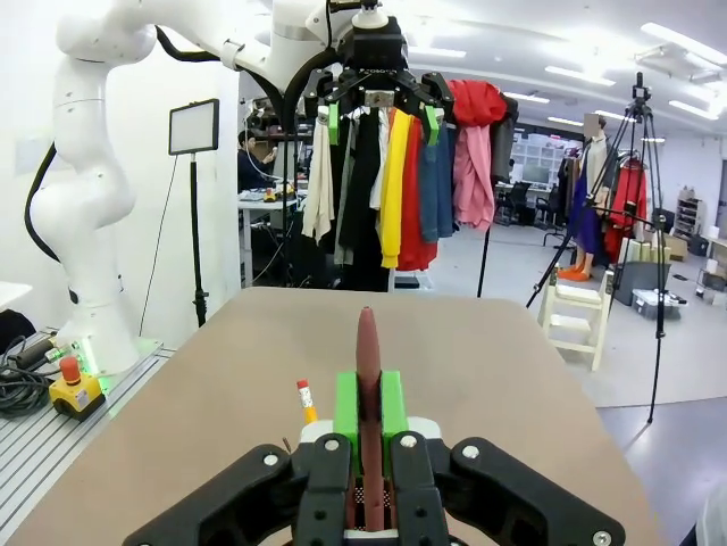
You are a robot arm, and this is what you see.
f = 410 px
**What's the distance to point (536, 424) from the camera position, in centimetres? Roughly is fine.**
Maybe 45cm.

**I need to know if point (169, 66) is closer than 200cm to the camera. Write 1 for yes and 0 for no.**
1

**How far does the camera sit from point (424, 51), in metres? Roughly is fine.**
4.67m.

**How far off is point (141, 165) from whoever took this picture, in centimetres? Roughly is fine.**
I'd say 151cm.

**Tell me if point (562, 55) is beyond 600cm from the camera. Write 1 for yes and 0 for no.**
0

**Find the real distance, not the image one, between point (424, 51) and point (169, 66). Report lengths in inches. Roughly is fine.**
Around 163in.

